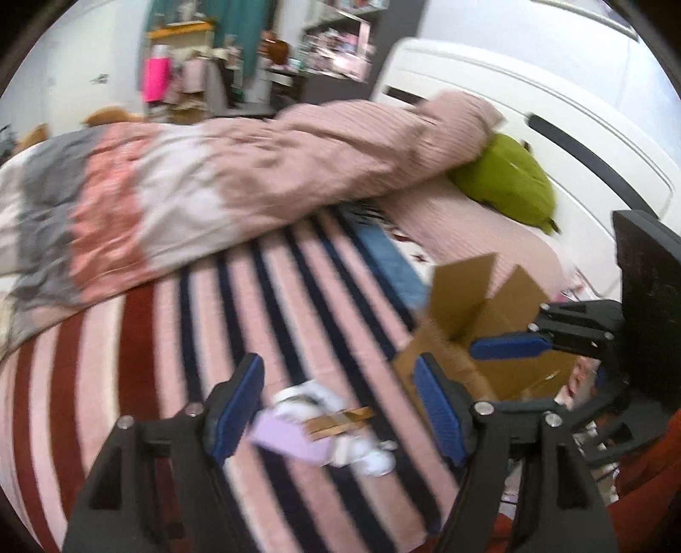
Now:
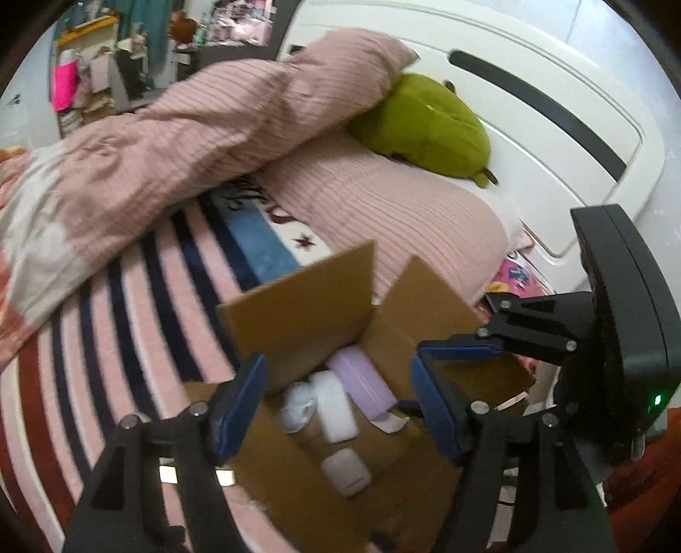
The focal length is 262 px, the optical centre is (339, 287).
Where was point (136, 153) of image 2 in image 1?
[297, 155]
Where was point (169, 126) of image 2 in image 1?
[325, 142]
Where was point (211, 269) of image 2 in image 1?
[350, 263]
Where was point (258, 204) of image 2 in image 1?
[380, 223]
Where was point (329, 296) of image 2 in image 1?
[472, 281]
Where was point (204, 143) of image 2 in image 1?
[357, 165]
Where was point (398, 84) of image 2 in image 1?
[490, 143]
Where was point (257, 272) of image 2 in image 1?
[387, 273]
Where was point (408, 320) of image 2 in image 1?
[509, 308]
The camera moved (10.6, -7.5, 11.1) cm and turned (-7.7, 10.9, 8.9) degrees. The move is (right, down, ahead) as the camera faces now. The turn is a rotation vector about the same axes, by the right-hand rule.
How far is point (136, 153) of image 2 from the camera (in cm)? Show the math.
Same point in image 1: (297, 155)
Lens distortion: too large to triangulate
Depth by eye ~ 25.5 cm
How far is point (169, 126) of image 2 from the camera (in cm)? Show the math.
Same point in image 1: (325, 142)
Lens distortion: too large to triangulate
Depth by eye ~ 27.3 cm
